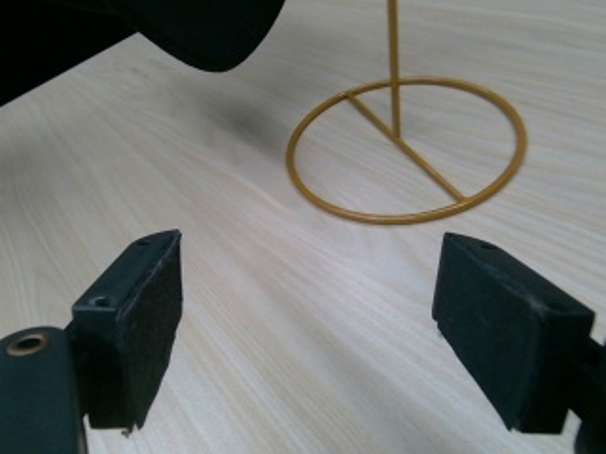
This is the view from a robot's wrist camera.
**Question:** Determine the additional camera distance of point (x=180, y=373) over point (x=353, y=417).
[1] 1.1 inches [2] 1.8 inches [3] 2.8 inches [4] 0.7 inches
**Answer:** [1] 1.1 inches

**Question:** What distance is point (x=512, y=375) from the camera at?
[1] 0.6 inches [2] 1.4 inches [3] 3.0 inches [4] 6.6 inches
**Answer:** [3] 3.0 inches

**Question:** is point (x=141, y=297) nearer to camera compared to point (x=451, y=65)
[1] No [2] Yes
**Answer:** [2] Yes

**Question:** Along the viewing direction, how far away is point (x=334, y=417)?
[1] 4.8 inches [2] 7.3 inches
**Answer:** [2] 7.3 inches

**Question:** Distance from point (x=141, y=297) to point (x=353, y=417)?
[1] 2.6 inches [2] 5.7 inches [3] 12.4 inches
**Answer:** [2] 5.7 inches

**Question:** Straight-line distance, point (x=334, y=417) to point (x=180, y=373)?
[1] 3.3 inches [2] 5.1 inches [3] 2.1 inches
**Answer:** [1] 3.3 inches

